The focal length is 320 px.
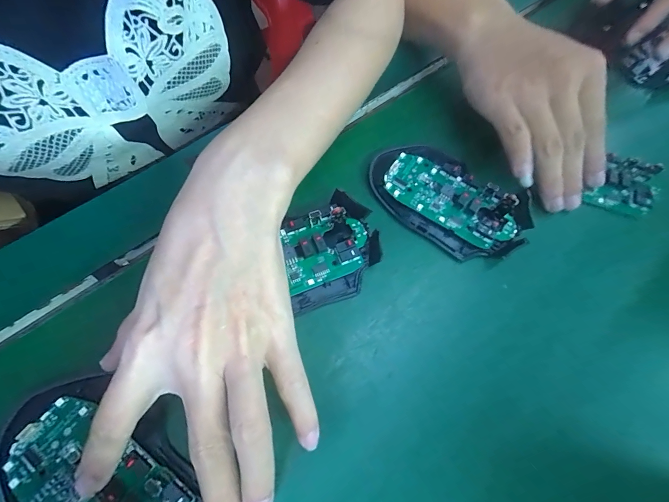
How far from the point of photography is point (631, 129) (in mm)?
340

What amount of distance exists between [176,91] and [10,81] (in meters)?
0.08

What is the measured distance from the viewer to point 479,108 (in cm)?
23.2

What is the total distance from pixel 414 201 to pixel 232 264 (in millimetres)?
139

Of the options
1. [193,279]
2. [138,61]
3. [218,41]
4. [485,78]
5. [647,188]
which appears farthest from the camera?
[647,188]

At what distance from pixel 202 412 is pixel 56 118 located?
0.18m

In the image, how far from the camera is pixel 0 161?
0.578 ft

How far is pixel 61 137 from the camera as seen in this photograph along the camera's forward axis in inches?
7.20

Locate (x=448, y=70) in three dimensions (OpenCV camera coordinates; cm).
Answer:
(9.2, -14.7, 25.7)

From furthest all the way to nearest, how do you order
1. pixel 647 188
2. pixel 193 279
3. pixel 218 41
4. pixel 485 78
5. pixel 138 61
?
pixel 647 188, pixel 485 78, pixel 218 41, pixel 138 61, pixel 193 279

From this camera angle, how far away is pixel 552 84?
0.20 metres

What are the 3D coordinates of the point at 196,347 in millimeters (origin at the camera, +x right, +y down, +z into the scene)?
(-56, 39, 128)

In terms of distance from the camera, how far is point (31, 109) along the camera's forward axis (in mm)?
172

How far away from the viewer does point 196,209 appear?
0.14 meters

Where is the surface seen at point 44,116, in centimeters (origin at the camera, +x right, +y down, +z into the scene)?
(-16.0, -7.5, 17.5)

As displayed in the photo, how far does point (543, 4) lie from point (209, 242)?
1.535ft

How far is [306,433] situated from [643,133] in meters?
0.42

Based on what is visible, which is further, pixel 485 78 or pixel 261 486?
pixel 485 78

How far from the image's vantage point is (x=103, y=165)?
21.6 centimetres

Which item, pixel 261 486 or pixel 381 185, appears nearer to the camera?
pixel 261 486

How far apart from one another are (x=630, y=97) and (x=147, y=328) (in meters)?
0.45

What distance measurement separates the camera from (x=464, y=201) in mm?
220

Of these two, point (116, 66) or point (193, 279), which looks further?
point (116, 66)
